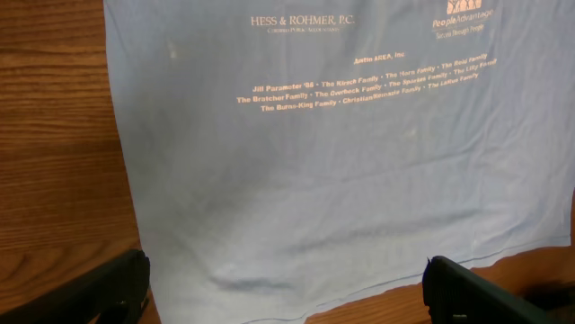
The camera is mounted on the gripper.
Input: how far past pixel (x=102, y=292) is pixel (x=261, y=74), depth-wise
[inches]
Output: roughly 7.0 inches
Input: distance from pixel (x=121, y=233) to pixel (x=261, y=74)? [inches]
Output: roughly 7.4 inches
Input: Need depth of pixel (x=283, y=110) from the camera. [inches]
Output: roughly 10.4 inches
Input: depth of pixel (x=121, y=233)
[inches]
Output: roughly 10.3 inches
Input: What's the camera's distance to pixel (x=127, y=93)? [inches]
Output: roughly 9.0 inches
Input: Estimate the distance from the camera to pixel (x=208, y=34). [inches]
Output: roughly 9.1 inches
